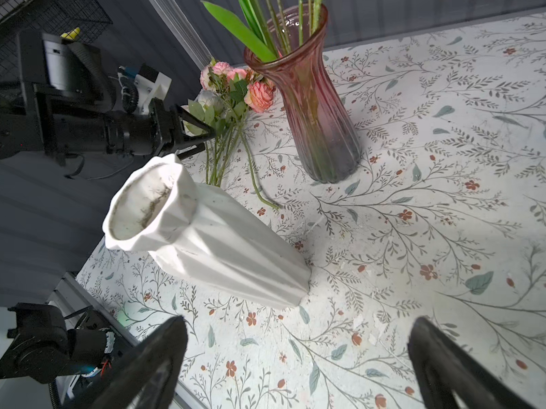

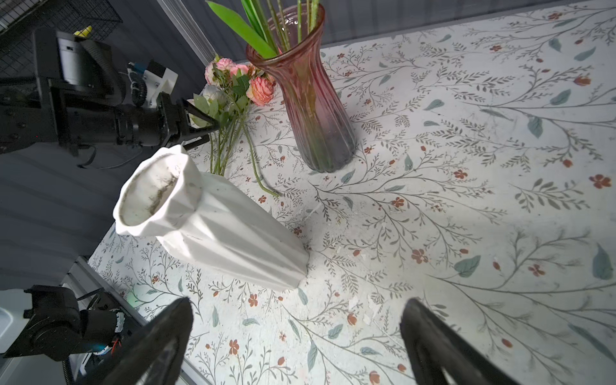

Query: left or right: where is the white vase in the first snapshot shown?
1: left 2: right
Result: 1
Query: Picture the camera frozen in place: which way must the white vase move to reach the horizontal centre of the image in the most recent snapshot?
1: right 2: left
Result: 1
